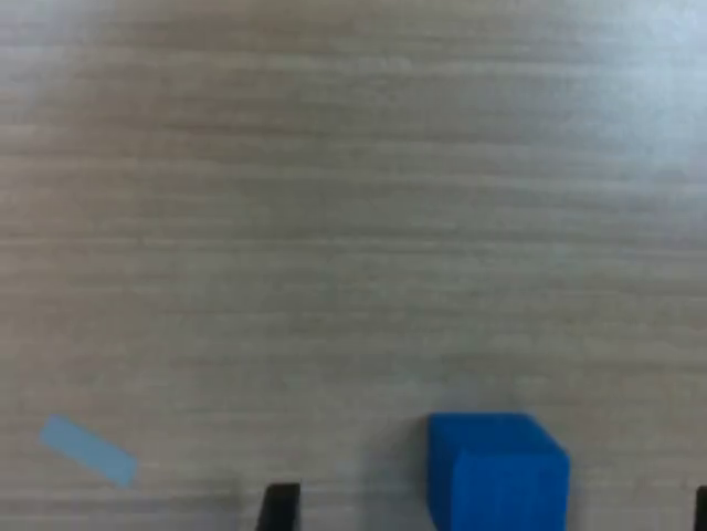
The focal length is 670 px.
Tell me the distance from the camera to the surface at (500,363). Measure in cm. Number only. 16.8
What depth does the camera see the surface at (381,52) at in cm? Number only. 15.4
Work out how far the surface at (234,27) is from the camera's viewpoint. Measure in cm. Number only. 15.0
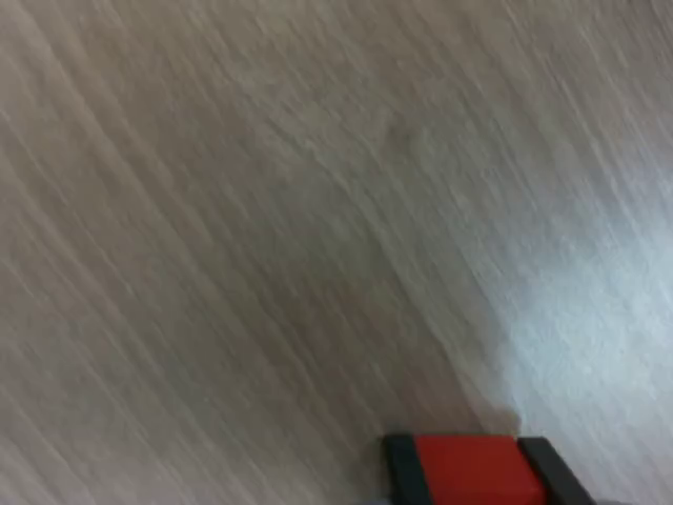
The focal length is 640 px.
Tell me the distance from the camera to the surface at (176,224). Measure in cm. Number only. 14.5
What depth does the camera see the surface at (127,132) at in cm? Number only. 14.0
Work out how far the surface at (250,314) is from the camera's viewpoint. Measure in cm. Number only. 15.1
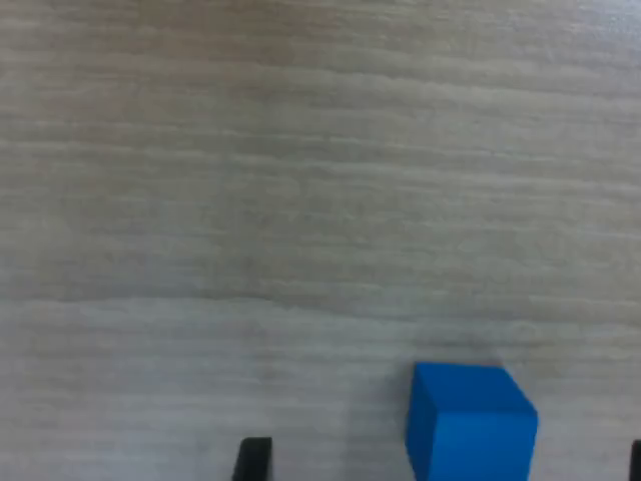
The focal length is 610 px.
Tell me the distance from the camera to the surface at (126,430). Measure in cm. Number only. 17.2
What depth does the camera see the surface at (566,430) at in cm? Number only. 17.7
Work out how far the surface at (487,430) is from the camera's viewpoint. Measure in cm. Number only. 14.5
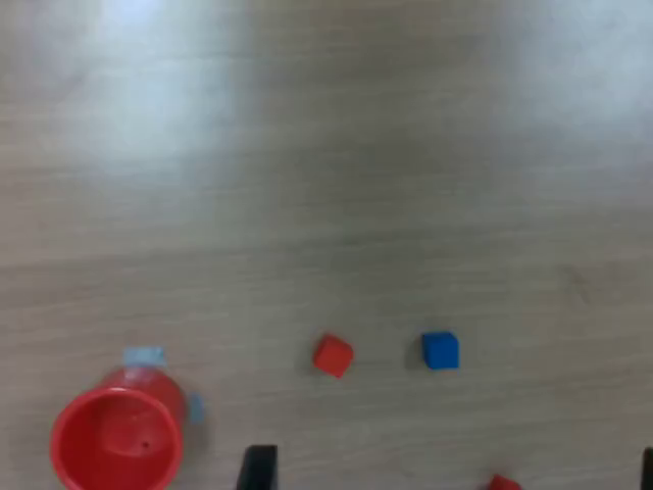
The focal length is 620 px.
Tell me the distance from the camera to the surface at (364,209). Measure in cm. Number only. 53.2
What depth does the camera see the surface at (482,101) at in cm? Number only. 52.8
Work out how far the surface at (188,395) is from the camera's viewpoint. Measure in cm. Number only. 54.1
